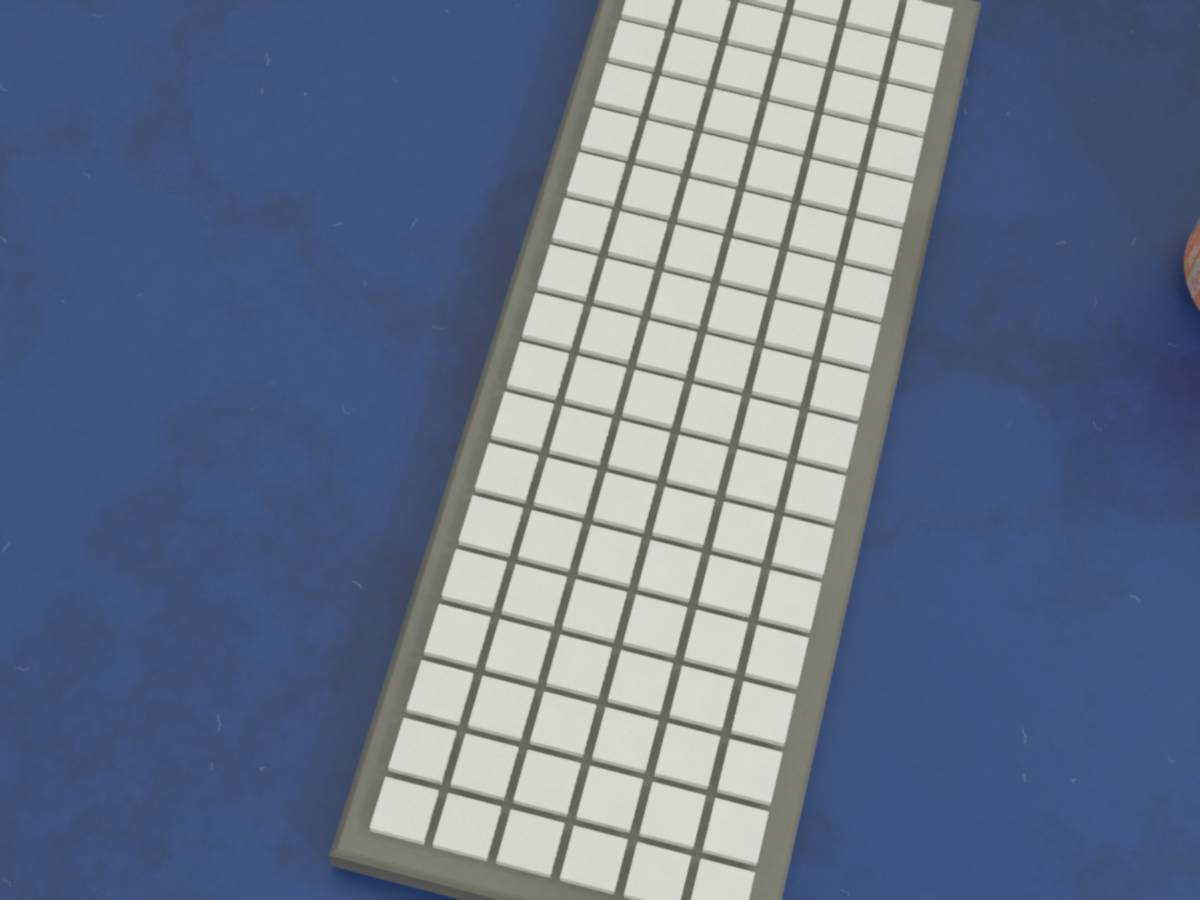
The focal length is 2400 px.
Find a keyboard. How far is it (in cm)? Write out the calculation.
Pixel: (667, 461)
Opposite edges: (475, 396), (873, 485)
Span in pixels = sqrt((873 - 475)^2 + (485 - 396)^2) = 408 px
True span ≈ 12.9 cm
Depth = focal length * true span / span in pixels = 2400 * 12.9 / 408 = 75.9 cm
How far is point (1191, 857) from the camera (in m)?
0.720
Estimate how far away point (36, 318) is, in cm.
78.4
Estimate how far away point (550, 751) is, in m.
0.710
